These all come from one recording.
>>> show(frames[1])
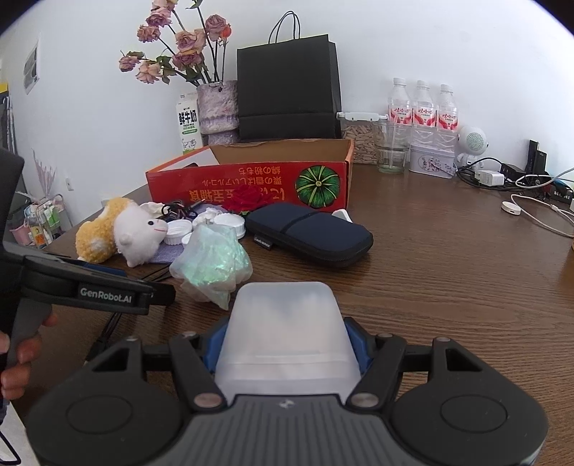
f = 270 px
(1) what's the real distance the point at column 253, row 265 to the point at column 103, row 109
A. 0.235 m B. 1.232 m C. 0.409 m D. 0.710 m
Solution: B
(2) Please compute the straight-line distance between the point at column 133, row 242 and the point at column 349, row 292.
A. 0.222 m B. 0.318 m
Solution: A
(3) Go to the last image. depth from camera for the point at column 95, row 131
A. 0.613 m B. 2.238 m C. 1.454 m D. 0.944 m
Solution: D
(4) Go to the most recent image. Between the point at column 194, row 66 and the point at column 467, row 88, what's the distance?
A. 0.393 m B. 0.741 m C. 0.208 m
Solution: B
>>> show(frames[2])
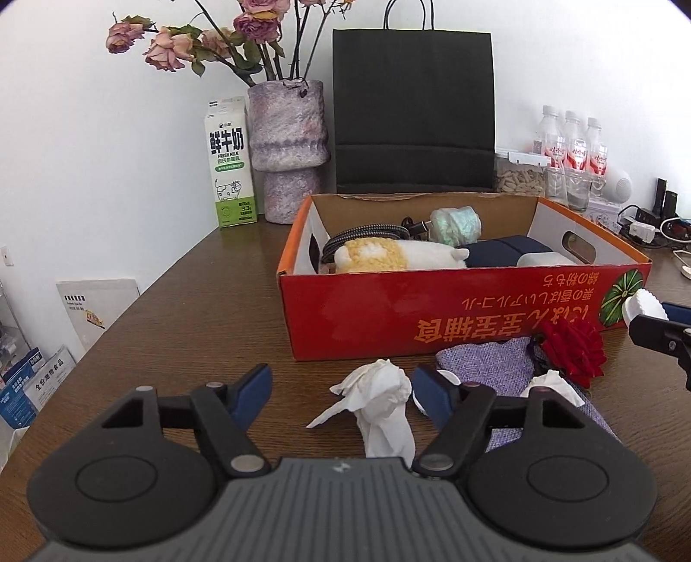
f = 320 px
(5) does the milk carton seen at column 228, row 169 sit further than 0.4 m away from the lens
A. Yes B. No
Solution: A
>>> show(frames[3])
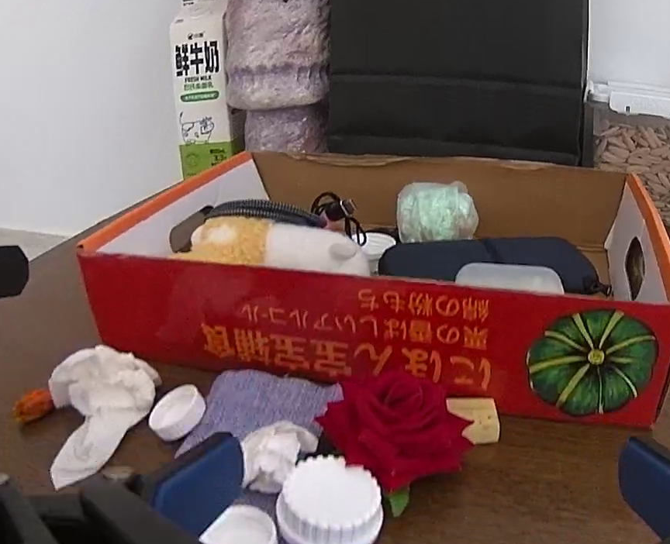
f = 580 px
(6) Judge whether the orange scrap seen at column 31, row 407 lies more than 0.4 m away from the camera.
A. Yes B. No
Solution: B
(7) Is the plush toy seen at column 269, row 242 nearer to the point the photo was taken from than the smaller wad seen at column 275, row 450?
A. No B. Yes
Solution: A
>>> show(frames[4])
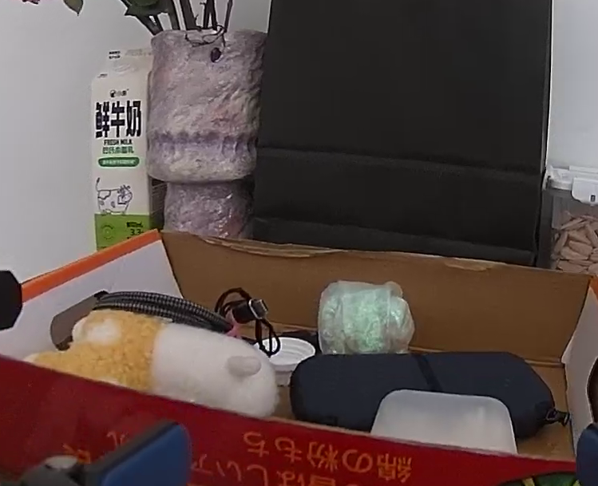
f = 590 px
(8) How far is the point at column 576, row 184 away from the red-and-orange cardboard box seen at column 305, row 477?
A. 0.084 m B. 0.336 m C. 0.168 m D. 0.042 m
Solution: B
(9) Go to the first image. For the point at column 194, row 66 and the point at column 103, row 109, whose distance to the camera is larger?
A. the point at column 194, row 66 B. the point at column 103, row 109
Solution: B
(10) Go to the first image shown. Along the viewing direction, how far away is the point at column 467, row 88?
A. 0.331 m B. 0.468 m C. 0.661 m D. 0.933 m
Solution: B
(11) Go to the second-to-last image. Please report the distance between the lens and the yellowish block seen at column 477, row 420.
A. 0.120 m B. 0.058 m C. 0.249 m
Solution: C
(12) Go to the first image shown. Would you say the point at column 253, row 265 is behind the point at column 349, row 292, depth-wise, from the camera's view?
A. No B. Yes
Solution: B
